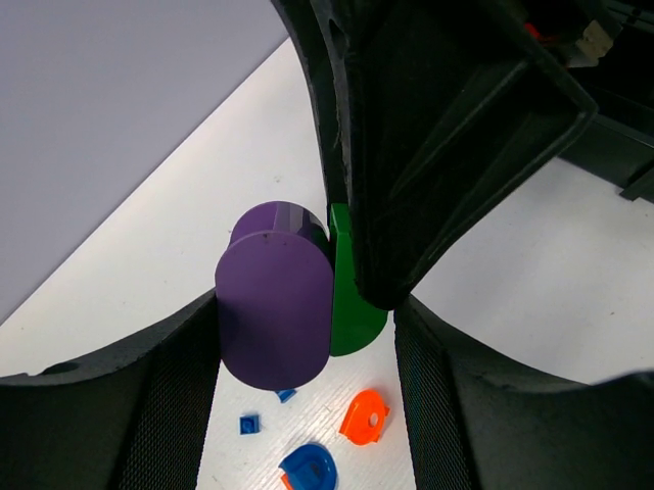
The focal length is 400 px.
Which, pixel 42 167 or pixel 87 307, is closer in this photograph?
pixel 42 167

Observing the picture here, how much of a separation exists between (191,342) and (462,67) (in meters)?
0.10

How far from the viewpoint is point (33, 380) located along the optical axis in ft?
0.21

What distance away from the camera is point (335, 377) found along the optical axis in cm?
38.7

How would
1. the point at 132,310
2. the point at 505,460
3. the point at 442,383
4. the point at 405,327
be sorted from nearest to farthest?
the point at 505,460, the point at 442,383, the point at 405,327, the point at 132,310

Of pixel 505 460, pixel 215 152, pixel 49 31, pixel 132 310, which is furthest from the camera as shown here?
pixel 215 152

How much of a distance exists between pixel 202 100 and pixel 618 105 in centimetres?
47.9

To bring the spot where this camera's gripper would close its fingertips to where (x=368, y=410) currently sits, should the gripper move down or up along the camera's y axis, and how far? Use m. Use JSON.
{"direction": "down", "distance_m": 0.131}

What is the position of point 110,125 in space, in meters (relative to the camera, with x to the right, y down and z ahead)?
(-0.234, -0.134, 0.432)

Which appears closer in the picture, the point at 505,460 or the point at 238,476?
the point at 505,460

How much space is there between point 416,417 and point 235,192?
408 millimetres

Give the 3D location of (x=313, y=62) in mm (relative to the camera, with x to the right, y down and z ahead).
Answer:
(-4, -61, 131)

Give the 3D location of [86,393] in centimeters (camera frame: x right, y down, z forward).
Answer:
(-3.7, 2.3, 6.2)

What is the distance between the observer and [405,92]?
9.8 centimetres

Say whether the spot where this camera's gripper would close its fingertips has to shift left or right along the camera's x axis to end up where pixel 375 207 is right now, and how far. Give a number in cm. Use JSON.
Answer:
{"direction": "right", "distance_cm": 2.0}

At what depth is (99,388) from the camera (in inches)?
2.57

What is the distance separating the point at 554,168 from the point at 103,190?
1.672ft

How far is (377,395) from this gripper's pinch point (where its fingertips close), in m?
0.25

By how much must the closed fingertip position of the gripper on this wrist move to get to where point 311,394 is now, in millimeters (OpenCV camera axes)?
(-8, 124, 236)

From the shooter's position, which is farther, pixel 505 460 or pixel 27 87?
pixel 27 87

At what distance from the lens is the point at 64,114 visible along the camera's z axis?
0.39 meters

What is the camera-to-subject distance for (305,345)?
0.14 m

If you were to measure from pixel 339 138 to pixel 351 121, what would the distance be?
46mm

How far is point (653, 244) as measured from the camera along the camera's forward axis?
0.38 metres

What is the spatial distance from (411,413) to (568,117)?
9.0cm

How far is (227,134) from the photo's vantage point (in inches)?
20.11

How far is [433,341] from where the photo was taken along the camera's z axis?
0.10 meters
